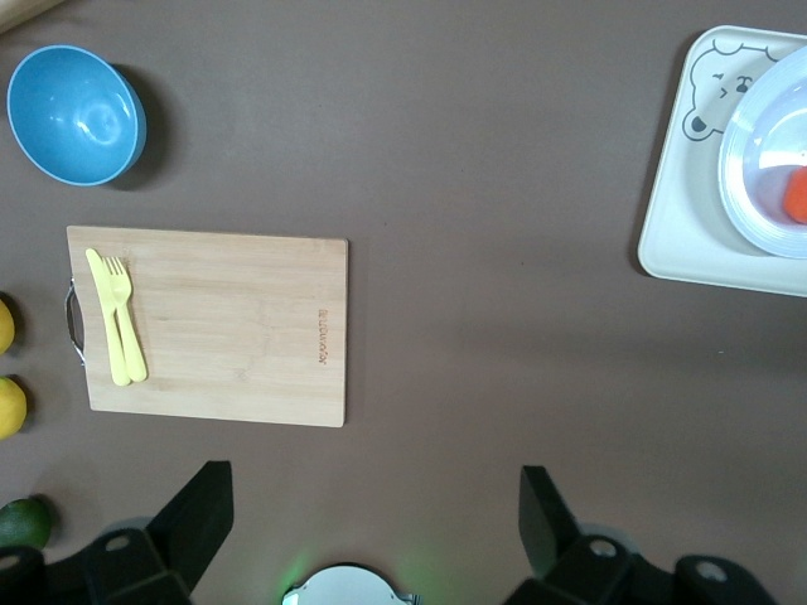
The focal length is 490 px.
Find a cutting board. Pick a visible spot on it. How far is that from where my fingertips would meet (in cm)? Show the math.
Where the fingertips would meet: at (376, 492), depth ≈ 16.4 cm
Cutting board: at (240, 315), depth ≈ 58.7 cm
Ahead = object depth - fingertip depth = 58.7 - 16.4 = 42.3 cm
Right of the fingertips ≈ -19.1 cm
Down from the fingertips ≈ -5.3 cm
Total distance = √(ahead² + right² + down²) = √(42.3² + (-19.1)² + (-5.3)²) = 46.7 cm
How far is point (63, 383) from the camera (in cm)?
63.0
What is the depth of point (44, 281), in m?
0.595
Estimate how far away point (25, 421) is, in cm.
64.7
